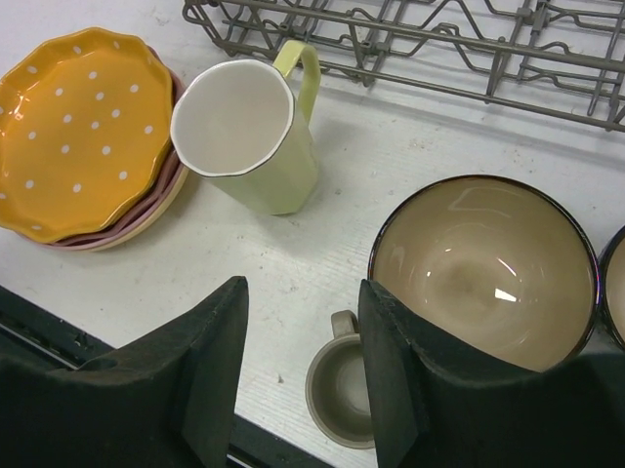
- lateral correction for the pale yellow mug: left
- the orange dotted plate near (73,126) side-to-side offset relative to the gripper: 20.7 centimetres left
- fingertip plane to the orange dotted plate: 23.2 centimetres
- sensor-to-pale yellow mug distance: 29.9 centimetres
